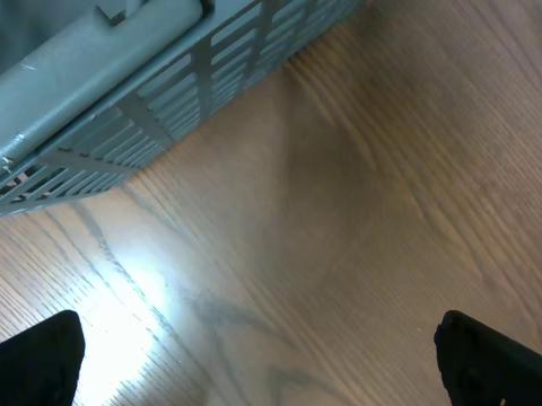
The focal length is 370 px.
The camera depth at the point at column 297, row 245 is 37 centimeters.
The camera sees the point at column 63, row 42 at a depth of 8 centimeters.
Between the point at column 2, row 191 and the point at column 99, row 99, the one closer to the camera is the point at column 99, row 99.
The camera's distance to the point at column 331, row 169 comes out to 37 centimeters.
